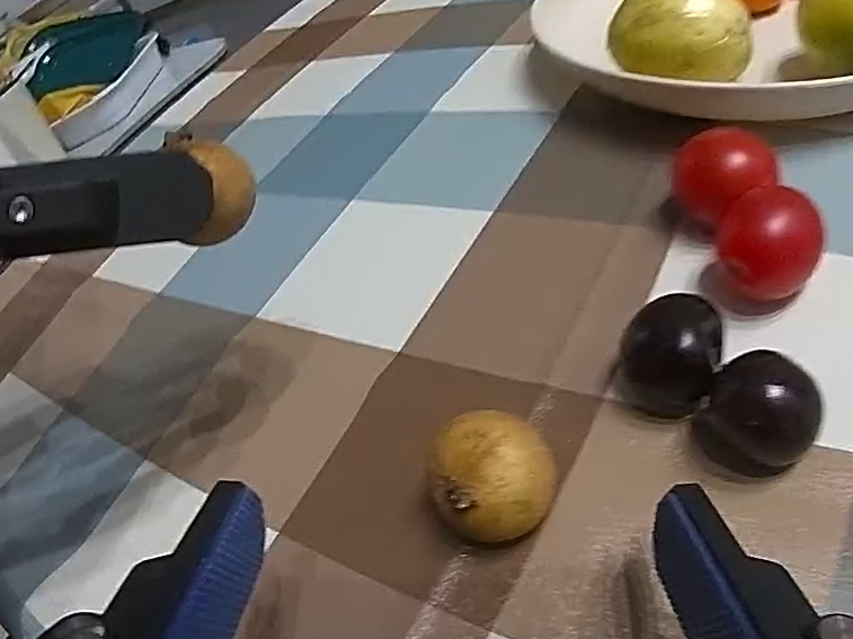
> Does the red tomato seen at (x=771, y=237) need to move down or up in the image so that it reaches the small brown fruit seen at (x=489, y=470)? Format: JSON
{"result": "down"}
> To reach the white plate seen at (x=570, y=18), which way would the red tomato seen at (x=771, y=237) need to slide across the image, right or left? Format: JSON
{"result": "left"}
> The small brown fruit seen at (x=489, y=470) narrower than 5.3 centimeters? Format: JSON
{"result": true}
> Moving the red tomato seen at (x=771, y=237) toward the small brown fruit seen at (x=489, y=470): is that a move to the left or to the right in this view? Format: JSON
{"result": "left"}
> Would carrying the white plate seen at (x=570, y=18) to the small brown fruit seen at (x=489, y=470) move it farther from the camera or closer to the camera? Format: JSON
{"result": "closer"}
